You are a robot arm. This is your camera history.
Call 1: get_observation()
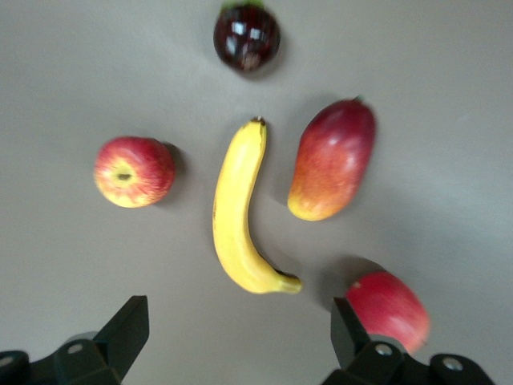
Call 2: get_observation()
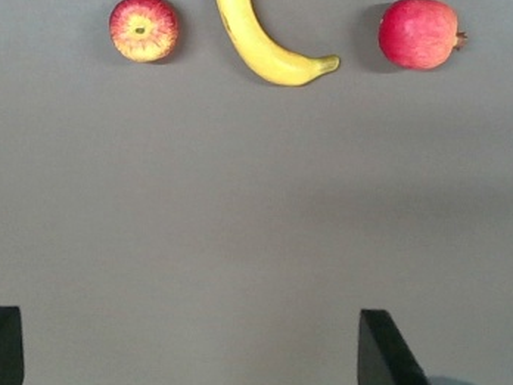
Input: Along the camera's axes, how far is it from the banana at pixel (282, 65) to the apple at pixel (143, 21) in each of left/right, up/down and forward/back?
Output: 14.5 cm left, 4.3 cm up, 2.7 cm back
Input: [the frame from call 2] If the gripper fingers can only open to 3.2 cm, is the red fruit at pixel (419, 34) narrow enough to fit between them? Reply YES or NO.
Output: NO
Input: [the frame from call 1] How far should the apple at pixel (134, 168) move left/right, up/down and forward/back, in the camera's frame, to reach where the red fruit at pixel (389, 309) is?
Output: 23.3 cm right, 12.9 cm down, 0.3 cm back
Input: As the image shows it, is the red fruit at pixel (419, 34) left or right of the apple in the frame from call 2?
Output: right
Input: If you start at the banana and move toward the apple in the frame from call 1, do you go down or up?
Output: up
